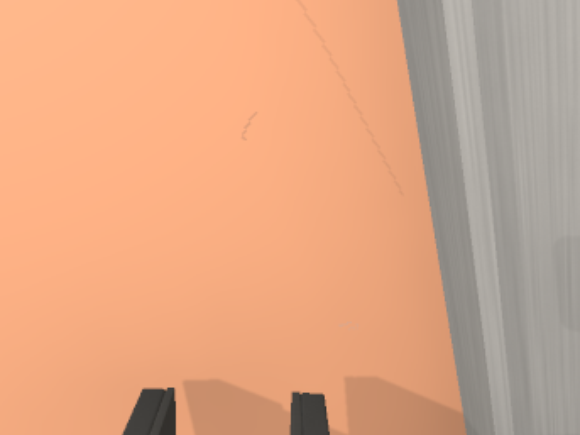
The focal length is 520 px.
In this image, the depth of the spot at pixel (x=279, y=315) is roughly 142 millimetres.
The photo places the spot at pixel (x=239, y=176) at a depth of 122 millimetres.
Looking through the camera, the spot at pixel (x=66, y=105) is about 106 millimetres away.
The spot at pixel (x=389, y=148) appears at a camera distance of 129 millimetres.
The distance between the lens and the spot at pixel (x=525, y=187) is 140 millimetres.
Along the camera's viewing axis, the spot at pixel (x=325, y=129) is 122 millimetres out.
In this image, the depth of the spot at pixel (x=156, y=329) is roughly 134 millimetres.
Taking depth into account, the spot at pixel (x=389, y=148) and the spot at pixel (x=525, y=187) are 41 millimetres apart.
